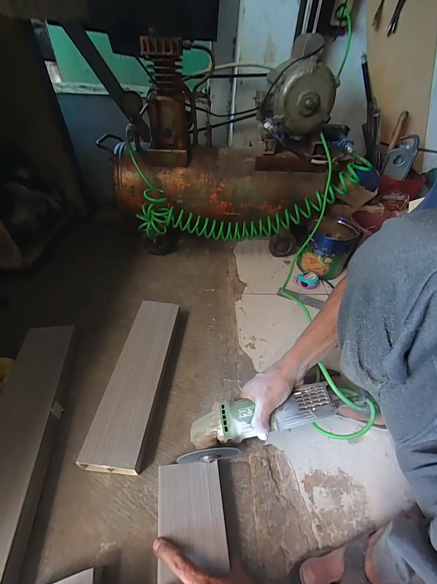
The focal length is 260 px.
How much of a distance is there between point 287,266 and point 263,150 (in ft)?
1.198

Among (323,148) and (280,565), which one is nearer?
(280,565)

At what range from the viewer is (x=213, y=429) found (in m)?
0.429

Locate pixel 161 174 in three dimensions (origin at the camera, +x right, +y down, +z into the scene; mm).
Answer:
(-163, -339, 751)

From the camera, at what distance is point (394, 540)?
0.309 meters

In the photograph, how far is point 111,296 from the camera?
77.0 centimetres

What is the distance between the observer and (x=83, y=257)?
86.1 cm

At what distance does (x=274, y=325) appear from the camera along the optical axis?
2.344 ft

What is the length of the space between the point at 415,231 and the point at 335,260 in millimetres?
597

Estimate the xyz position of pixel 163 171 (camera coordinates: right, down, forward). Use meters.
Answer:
(-0.158, -0.347, 0.750)

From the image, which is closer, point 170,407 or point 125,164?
point 170,407

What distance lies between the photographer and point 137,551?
1.329 feet

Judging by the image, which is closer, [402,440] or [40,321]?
[402,440]

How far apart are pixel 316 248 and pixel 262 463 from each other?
23.18 inches

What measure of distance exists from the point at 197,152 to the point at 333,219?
19.35 inches

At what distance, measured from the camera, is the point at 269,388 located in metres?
0.416

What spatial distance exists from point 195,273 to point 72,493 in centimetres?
60.1

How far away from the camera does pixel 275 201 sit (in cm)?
79.2

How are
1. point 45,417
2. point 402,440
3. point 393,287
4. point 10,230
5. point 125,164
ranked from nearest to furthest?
point 393,287, point 402,440, point 45,417, point 10,230, point 125,164

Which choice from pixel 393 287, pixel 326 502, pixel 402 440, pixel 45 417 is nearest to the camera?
pixel 393 287

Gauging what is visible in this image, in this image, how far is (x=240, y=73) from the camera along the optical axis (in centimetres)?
74.8

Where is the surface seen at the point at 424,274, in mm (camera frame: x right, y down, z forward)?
(174, -14, 220)

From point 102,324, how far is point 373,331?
0.644m
